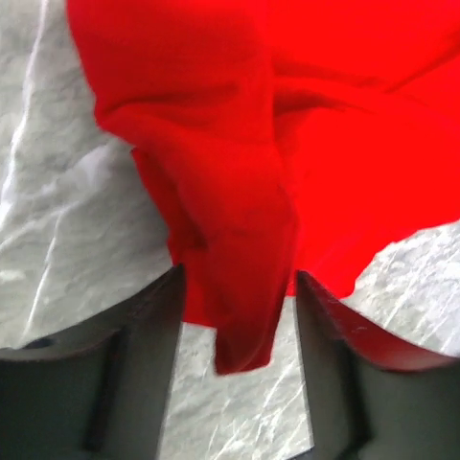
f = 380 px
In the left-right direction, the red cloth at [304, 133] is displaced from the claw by 3 cm to the right.
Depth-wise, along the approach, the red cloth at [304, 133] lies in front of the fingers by 6 cm.
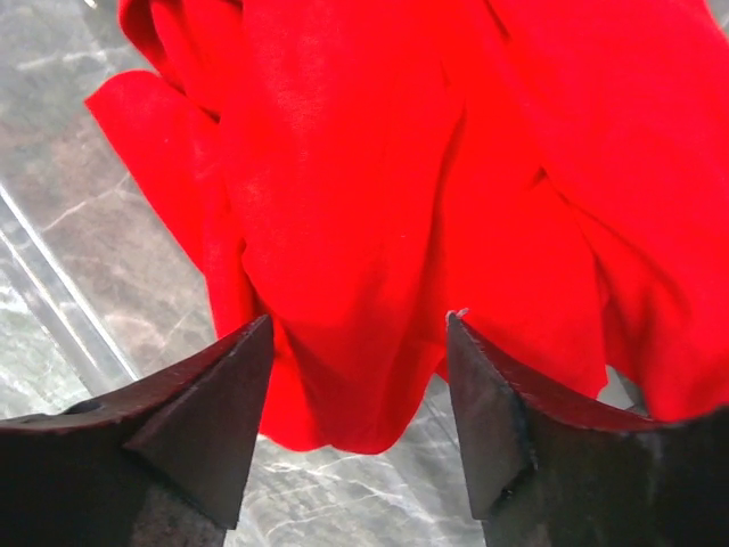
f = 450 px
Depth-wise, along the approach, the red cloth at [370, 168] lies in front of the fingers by 3 cm.
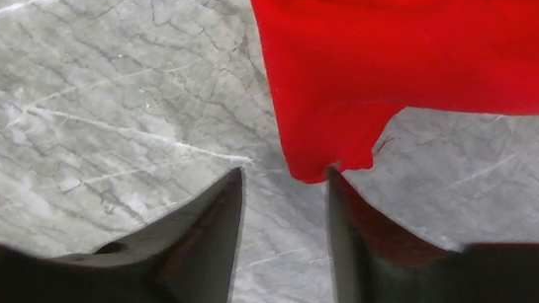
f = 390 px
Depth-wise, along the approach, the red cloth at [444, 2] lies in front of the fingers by 1 cm.
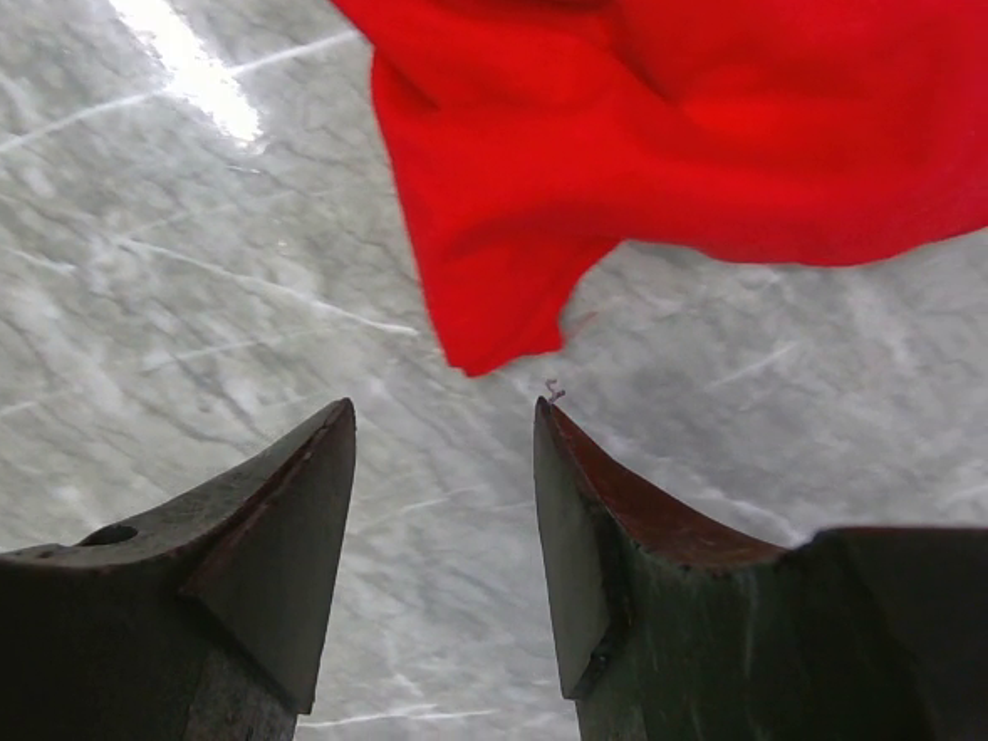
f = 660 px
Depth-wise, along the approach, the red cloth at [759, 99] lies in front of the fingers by 6 cm.
